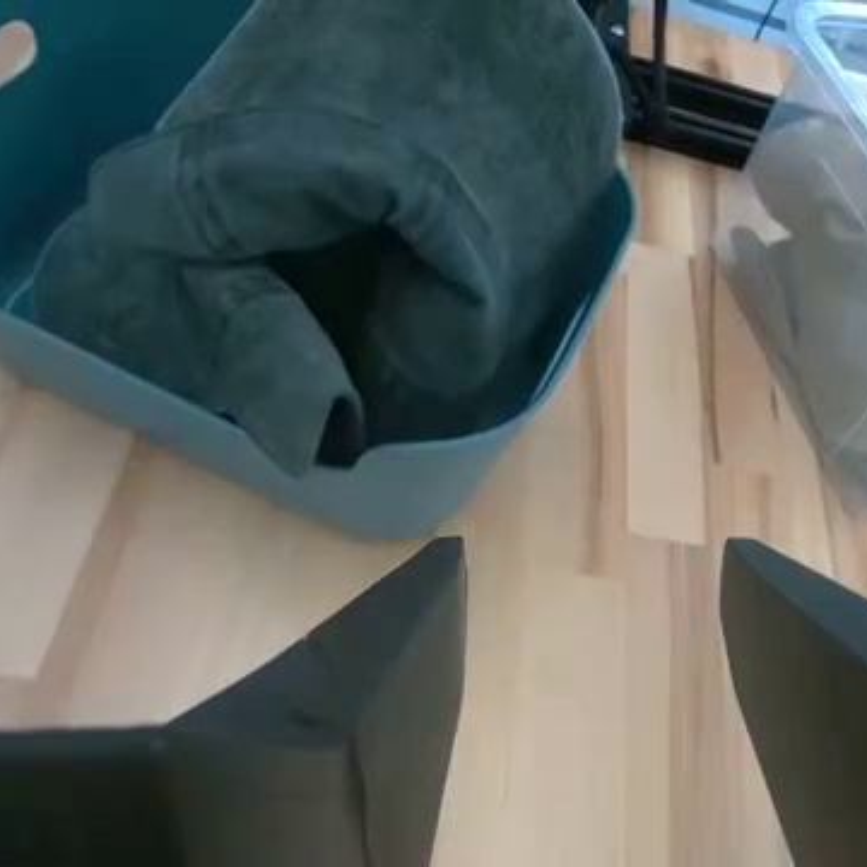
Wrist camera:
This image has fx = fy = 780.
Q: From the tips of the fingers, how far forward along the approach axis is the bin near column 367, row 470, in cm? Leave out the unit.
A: 16
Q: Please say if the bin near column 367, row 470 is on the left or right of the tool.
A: left
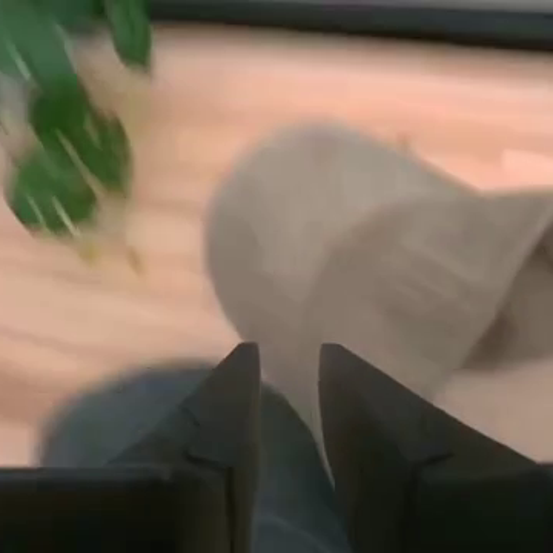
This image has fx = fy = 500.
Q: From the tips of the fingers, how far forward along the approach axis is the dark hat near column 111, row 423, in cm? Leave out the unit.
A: 11
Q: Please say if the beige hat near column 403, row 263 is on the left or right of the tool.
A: right
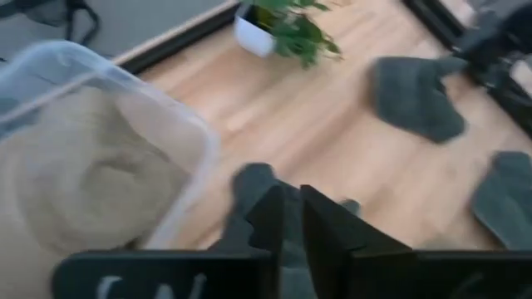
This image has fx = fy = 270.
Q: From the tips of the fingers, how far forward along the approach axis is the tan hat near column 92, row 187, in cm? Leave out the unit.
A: 10
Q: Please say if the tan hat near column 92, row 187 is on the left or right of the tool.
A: left
